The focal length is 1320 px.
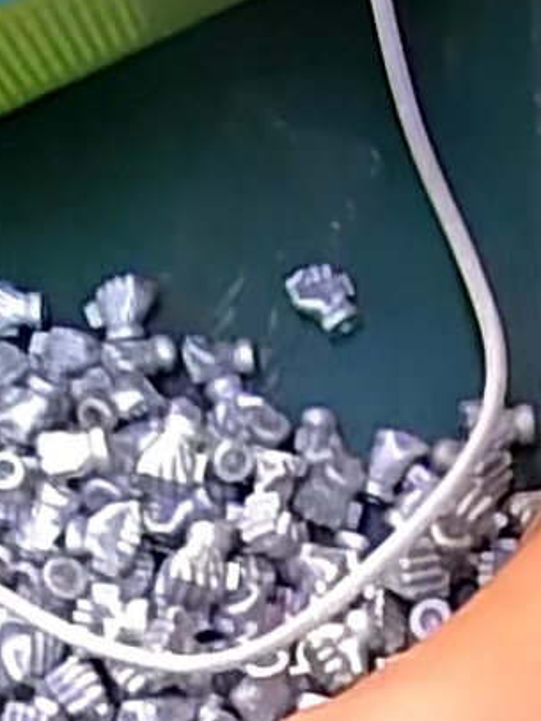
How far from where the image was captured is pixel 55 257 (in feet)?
1.227

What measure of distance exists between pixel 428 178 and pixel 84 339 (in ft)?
0.397

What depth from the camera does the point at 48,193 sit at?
37.5cm

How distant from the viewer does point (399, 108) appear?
247 mm

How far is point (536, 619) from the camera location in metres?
0.215

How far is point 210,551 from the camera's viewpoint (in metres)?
0.291

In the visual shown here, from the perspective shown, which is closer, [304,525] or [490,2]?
[304,525]

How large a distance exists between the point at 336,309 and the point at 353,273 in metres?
0.011

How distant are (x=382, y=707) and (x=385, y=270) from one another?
15.4 centimetres

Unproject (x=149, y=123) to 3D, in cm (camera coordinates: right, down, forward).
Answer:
(-3.3, -6.6, 37.8)

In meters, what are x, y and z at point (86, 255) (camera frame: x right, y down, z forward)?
(-0.050, -0.028, 0.371)

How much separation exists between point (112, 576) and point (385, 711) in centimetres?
10.5

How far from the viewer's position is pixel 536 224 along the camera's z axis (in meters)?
0.338

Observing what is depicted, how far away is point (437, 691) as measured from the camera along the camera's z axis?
0.204 m

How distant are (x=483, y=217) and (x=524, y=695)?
165 mm

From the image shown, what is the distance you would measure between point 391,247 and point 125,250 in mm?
76

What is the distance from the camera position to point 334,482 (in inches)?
12.04

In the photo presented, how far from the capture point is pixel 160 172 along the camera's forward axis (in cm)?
38.1

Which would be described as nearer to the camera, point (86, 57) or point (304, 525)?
point (304, 525)

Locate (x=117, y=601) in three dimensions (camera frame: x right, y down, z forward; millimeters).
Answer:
(-34, 53, 290)
